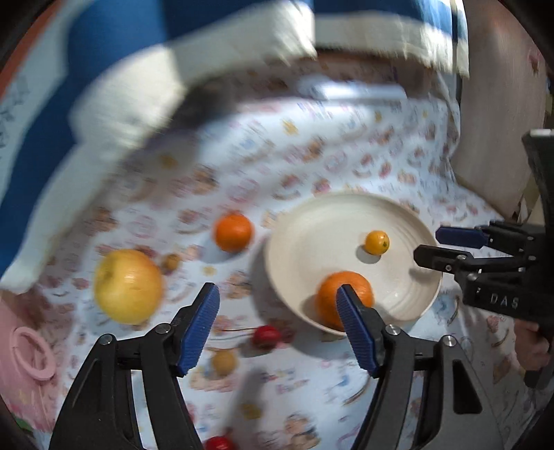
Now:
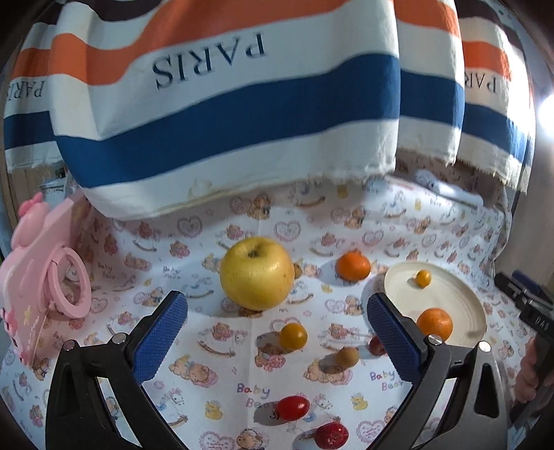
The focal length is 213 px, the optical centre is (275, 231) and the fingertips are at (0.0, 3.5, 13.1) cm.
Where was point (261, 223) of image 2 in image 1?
[117, 232]
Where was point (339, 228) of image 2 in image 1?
[190, 200]
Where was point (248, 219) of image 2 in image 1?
[104, 234]
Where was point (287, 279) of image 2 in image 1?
[142, 288]
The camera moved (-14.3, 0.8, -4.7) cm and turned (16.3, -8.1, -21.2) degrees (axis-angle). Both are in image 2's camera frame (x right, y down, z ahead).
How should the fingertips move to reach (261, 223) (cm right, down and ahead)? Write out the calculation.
In image 1: (117, 232)
Lens distortion: too large to triangulate
Estimated depth ~ 27.8 cm
Right of the camera = (x - centre x) * depth / focal length = (261 - 275) * 27.8 / 213 = -1.8 cm
Down from the camera = (y - centre y) * depth / focal length = (223 - 231) * 27.8 / 213 = -1.0 cm
From the fingertips = (right, down, depth) - fingertips = (-1.8, -1.0, 27.8) - (0.0, 3.5, 13.1) = (-1.8, -4.5, 14.7) cm
Is that point where the fingertips would close? no
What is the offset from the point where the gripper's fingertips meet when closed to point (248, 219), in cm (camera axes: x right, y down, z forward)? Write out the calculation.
In image 1: (104, 234)
Lens distortion: too large to triangulate
Estimated depth ~ 27.4 cm
Right of the camera = (x - centre x) * depth / focal length = (248 - 275) * 27.4 / 213 = -3.5 cm
Down from the camera = (y - centre y) * depth / focal length = (219 - 231) * 27.4 / 213 = -1.5 cm
From the fingertips = (right, down, depth) - fingertips = (-3.5, -1.5, 27.4) - (0.0, 3.5, 13.1) = (-3.5, -5.0, 14.3) cm
Is that point where the fingertips would close? no
